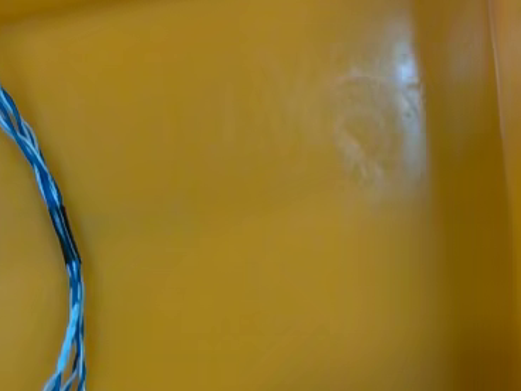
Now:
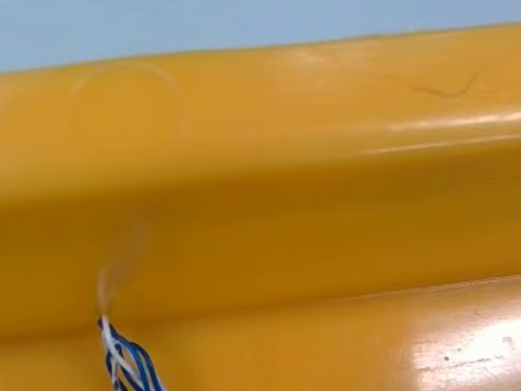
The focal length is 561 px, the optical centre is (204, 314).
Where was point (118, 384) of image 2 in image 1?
out of view
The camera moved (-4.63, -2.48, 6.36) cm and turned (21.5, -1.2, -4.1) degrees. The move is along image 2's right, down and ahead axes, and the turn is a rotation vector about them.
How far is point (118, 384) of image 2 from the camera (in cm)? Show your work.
Match in image 1: out of view, so can't triangulate
Estimated depth ~ 11.4 cm
